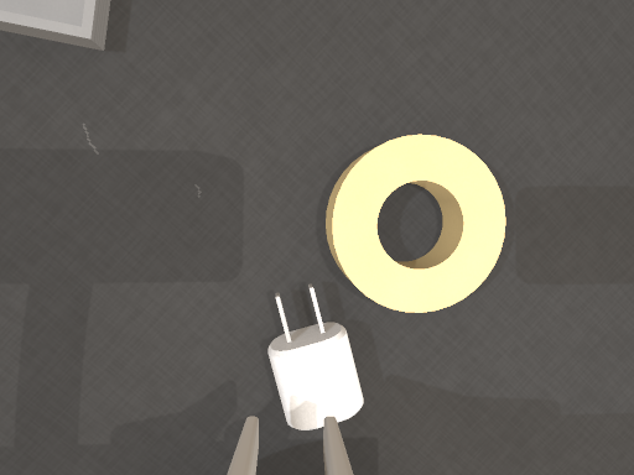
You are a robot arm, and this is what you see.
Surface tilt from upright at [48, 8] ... 90 degrees
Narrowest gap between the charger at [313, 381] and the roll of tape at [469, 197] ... 12 mm
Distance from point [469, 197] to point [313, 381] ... 86 mm
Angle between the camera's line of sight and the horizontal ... 82 degrees
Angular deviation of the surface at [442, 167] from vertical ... 90 degrees
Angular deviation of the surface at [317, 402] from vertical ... 90 degrees
